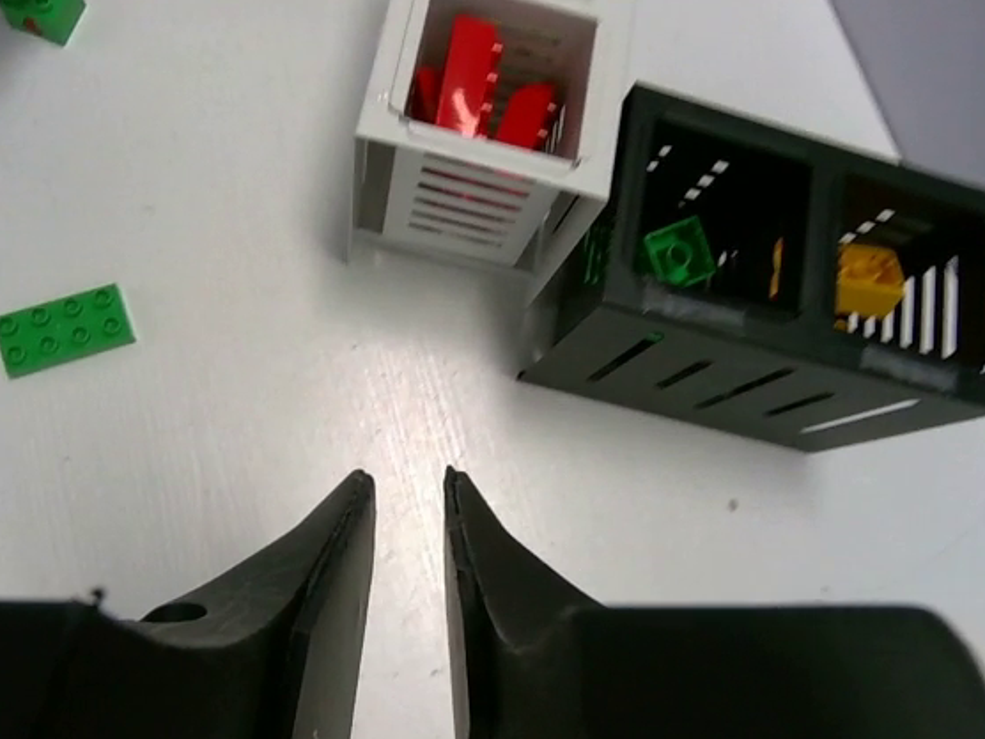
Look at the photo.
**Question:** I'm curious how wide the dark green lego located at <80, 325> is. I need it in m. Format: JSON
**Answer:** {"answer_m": 0.033}

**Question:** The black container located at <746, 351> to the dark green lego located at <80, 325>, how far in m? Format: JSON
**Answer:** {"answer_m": 0.326}

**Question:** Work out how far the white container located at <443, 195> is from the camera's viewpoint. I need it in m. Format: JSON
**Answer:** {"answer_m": 0.326}

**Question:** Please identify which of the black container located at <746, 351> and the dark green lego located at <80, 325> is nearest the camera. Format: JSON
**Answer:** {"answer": "black container"}

